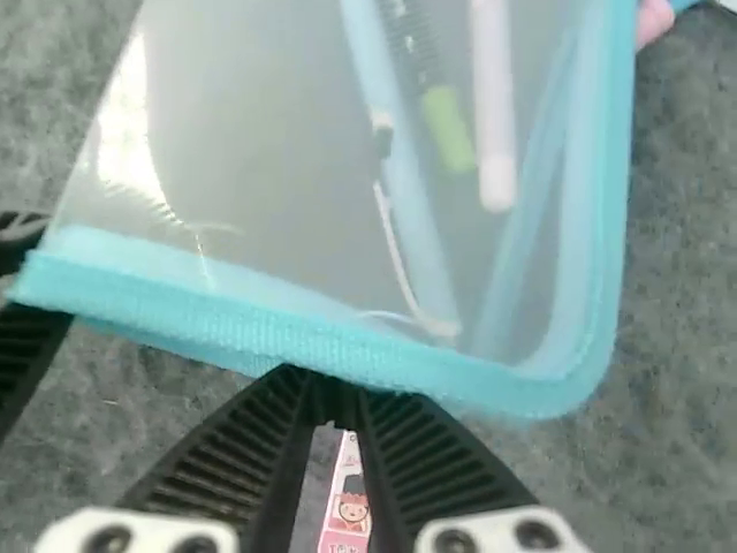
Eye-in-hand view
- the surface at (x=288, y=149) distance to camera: 0.176 meters
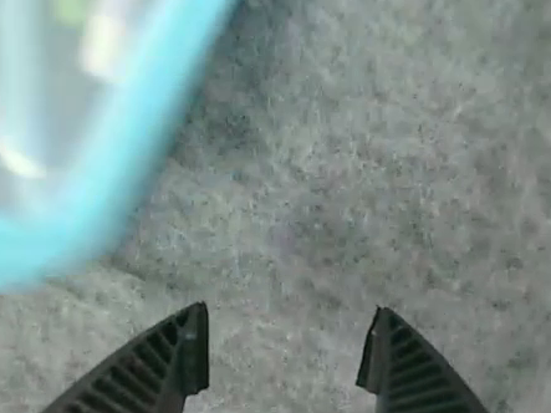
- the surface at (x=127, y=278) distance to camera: 0.180 meters
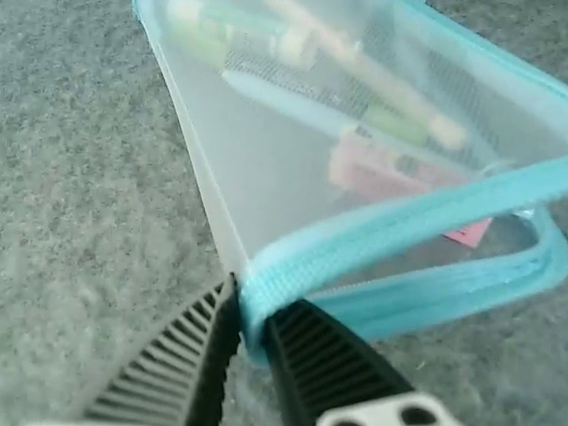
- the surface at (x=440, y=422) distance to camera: 0.071 meters
